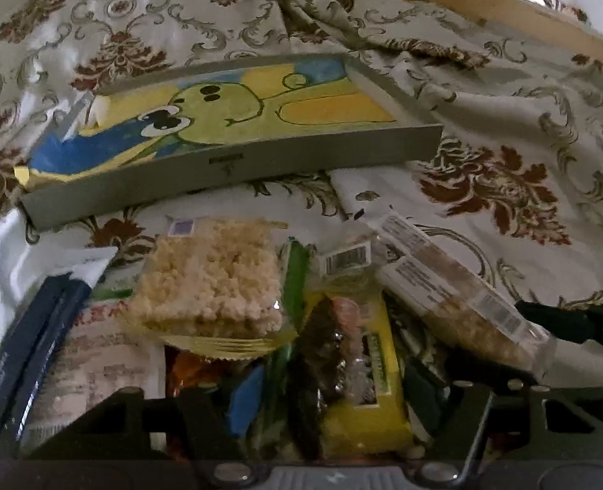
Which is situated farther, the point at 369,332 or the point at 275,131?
the point at 275,131

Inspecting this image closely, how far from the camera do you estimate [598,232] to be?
262 mm

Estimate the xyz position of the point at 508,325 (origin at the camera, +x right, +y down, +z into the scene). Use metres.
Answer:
(0.104, 0.039, 0.153)

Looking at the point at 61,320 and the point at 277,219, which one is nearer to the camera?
the point at 61,320

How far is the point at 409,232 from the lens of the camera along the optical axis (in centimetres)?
19.8

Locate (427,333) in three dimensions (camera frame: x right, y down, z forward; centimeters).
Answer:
(6.8, 4.7, 17.8)

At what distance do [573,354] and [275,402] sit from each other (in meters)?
0.19

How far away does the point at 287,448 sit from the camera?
4.94 inches

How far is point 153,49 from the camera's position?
486 mm

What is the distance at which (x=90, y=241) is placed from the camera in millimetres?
227

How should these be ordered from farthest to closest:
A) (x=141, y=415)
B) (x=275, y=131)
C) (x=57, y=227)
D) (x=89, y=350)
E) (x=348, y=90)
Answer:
1. (x=348, y=90)
2. (x=275, y=131)
3. (x=57, y=227)
4. (x=89, y=350)
5. (x=141, y=415)

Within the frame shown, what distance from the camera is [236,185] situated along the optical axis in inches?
10.65

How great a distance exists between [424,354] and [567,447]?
0.405ft

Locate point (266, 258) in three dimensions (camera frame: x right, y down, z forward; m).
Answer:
(-0.019, 0.008, 0.196)

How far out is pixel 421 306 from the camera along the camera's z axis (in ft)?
0.56

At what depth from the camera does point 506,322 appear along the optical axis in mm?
154

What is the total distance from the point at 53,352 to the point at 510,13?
2.259ft

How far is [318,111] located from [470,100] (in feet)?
0.55

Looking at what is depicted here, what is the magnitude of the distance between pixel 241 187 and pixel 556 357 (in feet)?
0.83

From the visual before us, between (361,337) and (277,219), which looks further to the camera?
(277,219)

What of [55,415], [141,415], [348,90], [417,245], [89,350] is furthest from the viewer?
[348,90]

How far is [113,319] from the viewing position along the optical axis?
168 millimetres

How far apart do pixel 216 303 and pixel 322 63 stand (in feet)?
1.31
